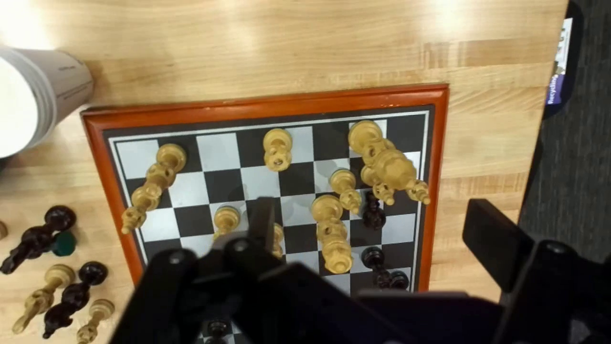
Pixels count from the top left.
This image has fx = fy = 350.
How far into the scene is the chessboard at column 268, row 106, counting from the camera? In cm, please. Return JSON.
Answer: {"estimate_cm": 35.7}
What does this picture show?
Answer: A dark gripper is seen from above over a chessboard with light and dark pieces on a wooden table, with more pieces and a white cup off to the left.
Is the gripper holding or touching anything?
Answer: It can't be told for sure, because the dark gripper hides part of the board and no held object is clearly visible.
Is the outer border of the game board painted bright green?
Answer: No, it's reddish-brown.
